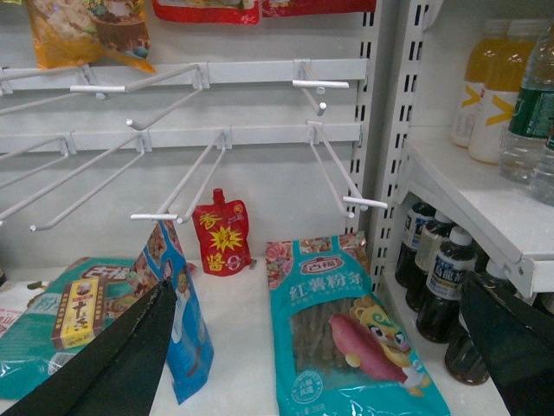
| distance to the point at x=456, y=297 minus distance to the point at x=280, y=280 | -9.6 cm |
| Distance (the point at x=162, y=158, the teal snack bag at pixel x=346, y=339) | 41.8 cm |
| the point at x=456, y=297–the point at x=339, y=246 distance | 23.2 cm |
